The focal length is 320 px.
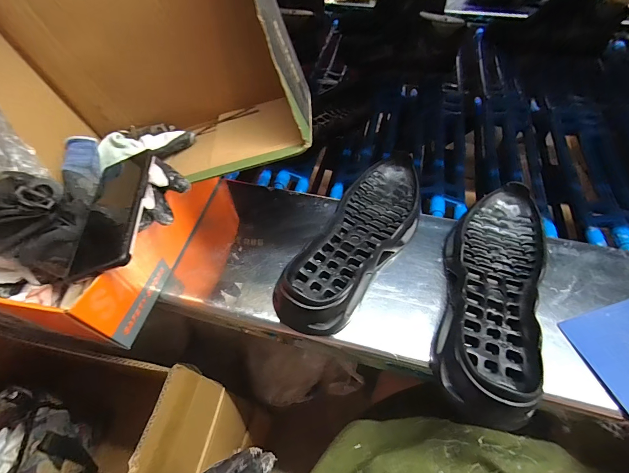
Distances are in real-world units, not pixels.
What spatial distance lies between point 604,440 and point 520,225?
11.26 inches

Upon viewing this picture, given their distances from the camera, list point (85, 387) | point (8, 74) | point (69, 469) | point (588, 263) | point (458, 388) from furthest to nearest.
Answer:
point (85, 387) → point (69, 469) → point (588, 263) → point (8, 74) → point (458, 388)

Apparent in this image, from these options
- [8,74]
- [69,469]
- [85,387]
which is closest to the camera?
[8,74]

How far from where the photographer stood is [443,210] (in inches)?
20.99

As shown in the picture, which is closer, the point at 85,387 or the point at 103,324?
the point at 103,324

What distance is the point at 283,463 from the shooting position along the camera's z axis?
89.2cm

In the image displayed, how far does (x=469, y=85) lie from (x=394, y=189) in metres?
0.48

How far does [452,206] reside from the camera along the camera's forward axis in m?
0.55

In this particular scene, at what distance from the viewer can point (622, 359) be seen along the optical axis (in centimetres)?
35.9

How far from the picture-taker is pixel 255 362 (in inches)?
34.13

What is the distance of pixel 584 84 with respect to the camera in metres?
0.83

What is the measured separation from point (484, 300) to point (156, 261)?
0.41 m

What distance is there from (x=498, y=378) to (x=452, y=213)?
29.3cm

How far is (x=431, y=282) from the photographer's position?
42.6 cm

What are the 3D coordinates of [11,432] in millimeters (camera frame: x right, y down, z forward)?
(-587, 380, 611)

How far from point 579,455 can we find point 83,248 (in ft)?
2.19

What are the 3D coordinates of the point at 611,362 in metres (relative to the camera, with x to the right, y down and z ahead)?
(0.334, 0.141, 0.354)

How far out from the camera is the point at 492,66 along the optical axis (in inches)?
32.95

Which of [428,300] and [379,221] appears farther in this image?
[379,221]

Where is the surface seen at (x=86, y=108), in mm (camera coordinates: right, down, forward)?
(-315, -177, 436)

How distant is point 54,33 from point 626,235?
84.2 cm

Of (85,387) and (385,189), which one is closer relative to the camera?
(385,189)

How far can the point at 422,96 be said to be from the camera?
29.89 inches
